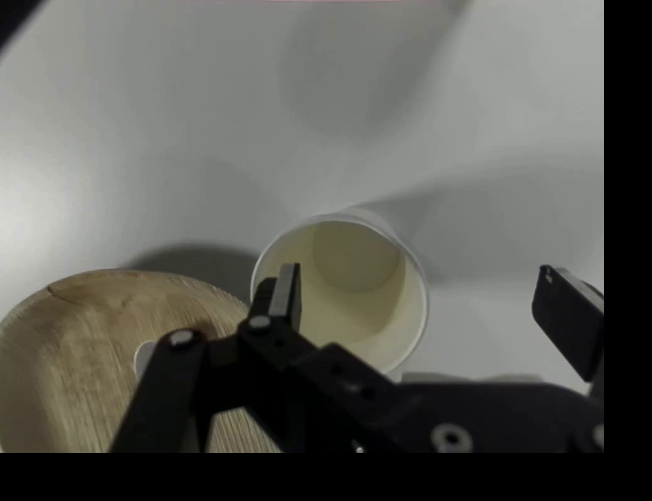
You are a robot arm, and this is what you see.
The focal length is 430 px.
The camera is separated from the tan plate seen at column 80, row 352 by 33.4 cm.
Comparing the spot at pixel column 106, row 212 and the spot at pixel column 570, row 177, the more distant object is the spot at pixel column 106, row 212.
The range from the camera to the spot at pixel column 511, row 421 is 7.4 cm.
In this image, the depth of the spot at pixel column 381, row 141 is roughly 25.6 cm.
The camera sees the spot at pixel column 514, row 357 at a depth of 26.4 cm.
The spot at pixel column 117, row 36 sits 27.9 cm from the camera.
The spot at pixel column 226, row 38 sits 26.4 cm from the camera.
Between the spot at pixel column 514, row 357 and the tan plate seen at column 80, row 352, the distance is 30.7 cm.
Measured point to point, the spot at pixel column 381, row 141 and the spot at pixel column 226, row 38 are 11.2 cm apart.
